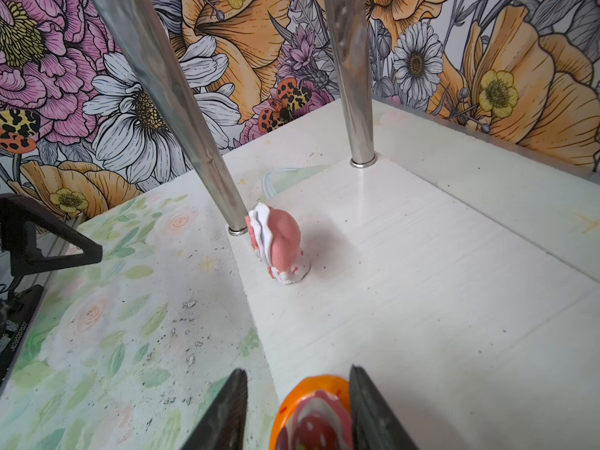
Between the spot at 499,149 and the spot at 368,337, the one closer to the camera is the spot at 368,337.
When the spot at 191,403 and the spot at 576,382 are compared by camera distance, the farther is the spot at 191,403.
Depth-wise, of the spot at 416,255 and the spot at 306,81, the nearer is the spot at 416,255.
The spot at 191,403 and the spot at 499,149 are 0.465 m apart.
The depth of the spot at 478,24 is 0.366 m.
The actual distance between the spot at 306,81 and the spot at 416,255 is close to 0.563 m.
